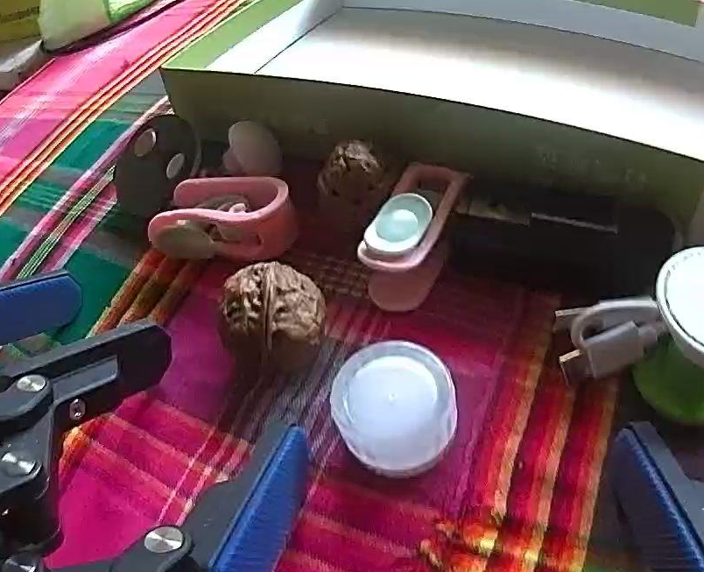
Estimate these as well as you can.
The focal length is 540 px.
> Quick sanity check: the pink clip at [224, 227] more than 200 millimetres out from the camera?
no
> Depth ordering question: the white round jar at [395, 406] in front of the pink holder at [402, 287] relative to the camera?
yes
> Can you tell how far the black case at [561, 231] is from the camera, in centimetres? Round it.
Somewhere near 13 centimetres.
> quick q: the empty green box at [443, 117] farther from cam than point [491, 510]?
yes
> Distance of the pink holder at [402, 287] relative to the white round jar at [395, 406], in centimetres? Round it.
It's about 4 centimetres.
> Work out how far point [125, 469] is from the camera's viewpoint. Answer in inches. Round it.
That's 5 inches.
